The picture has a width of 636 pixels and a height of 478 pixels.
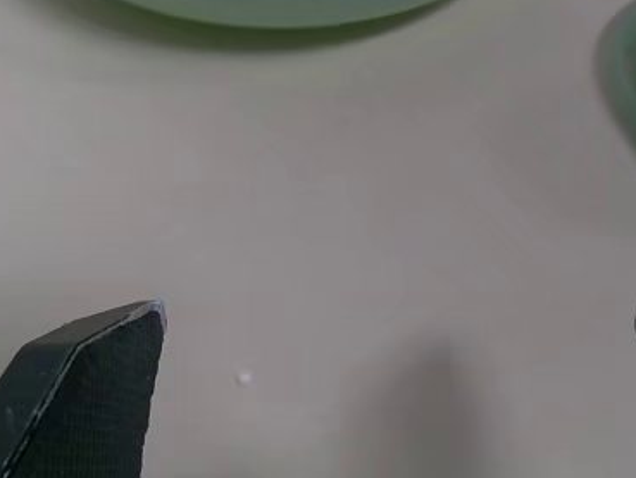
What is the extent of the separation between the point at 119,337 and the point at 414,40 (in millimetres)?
146

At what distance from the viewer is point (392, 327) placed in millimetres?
141

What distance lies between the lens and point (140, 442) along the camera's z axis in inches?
3.47

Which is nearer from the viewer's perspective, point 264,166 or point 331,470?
point 331,470

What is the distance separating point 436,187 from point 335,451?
0.07m

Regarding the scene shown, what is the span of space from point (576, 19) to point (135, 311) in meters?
0.17

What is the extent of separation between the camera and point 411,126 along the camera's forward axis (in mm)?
179

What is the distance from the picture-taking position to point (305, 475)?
0.12 meters

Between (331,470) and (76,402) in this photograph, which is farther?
(331,470)

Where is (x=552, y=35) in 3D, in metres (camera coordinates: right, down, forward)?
(0.070, -0.061, 0.203)

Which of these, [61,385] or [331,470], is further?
[331,470]

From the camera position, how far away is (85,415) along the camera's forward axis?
7.4 cm

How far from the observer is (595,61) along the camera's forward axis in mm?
194

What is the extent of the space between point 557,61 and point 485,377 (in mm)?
106

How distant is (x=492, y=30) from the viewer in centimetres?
20.5

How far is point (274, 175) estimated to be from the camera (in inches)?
6.67

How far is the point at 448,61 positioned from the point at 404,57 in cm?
1.3

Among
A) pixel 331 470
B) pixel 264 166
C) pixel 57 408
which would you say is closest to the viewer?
pixel 57 408

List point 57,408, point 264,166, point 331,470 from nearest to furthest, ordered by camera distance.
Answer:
point 57,408 < point 331,470 < point 264,166

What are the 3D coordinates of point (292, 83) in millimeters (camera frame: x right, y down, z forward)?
(-7, -43, 190)

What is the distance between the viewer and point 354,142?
0.18 meters

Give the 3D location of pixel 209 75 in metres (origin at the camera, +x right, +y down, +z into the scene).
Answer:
(-0.030, -0.046, 0.193)
